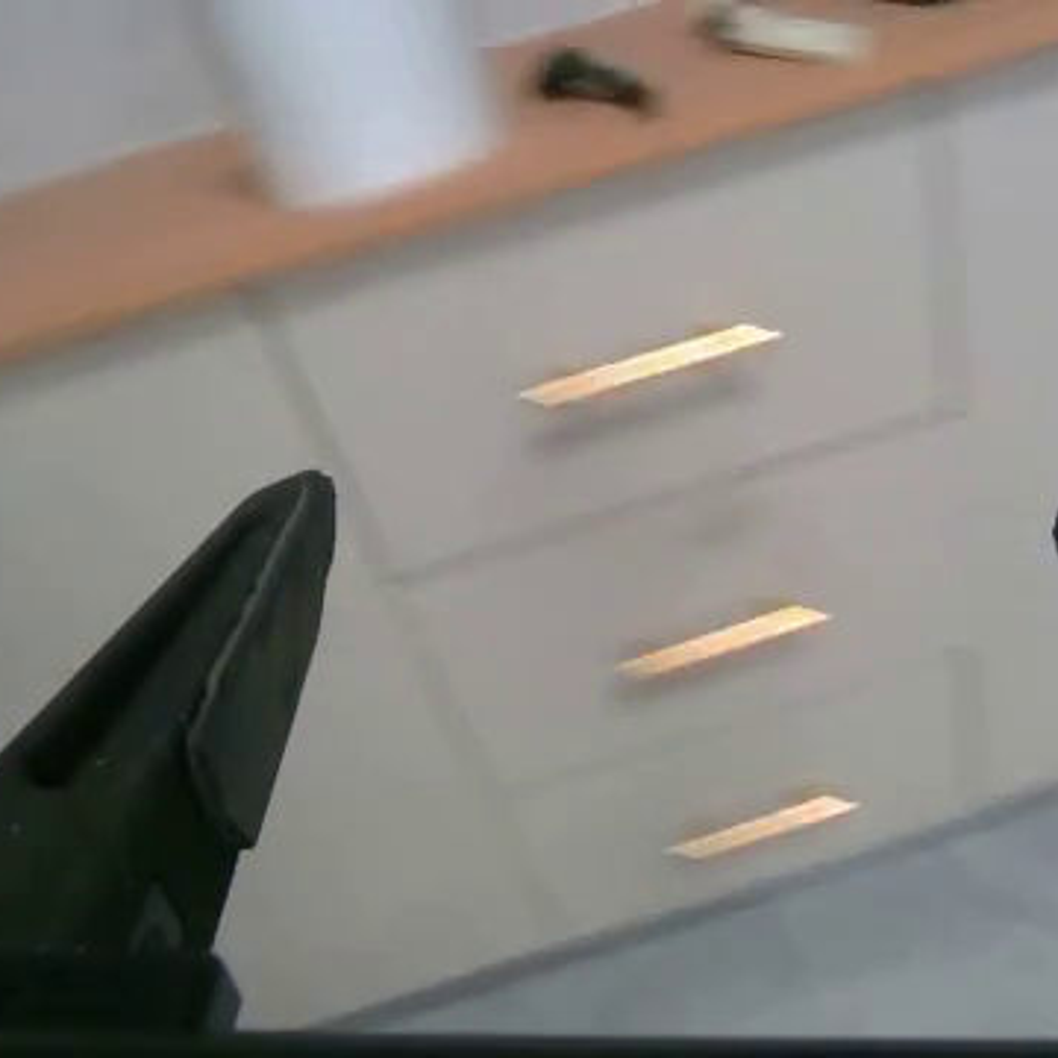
How far back from the lens is the handle near (589,383)?
approx. 57 cm
Please estimate the real-world length of the drawer near (765,236), taking its longest visible dimension.
approx. 36 cm
Estimate how far from the lens the drawer near (765,236) is.
approx. 54 cm
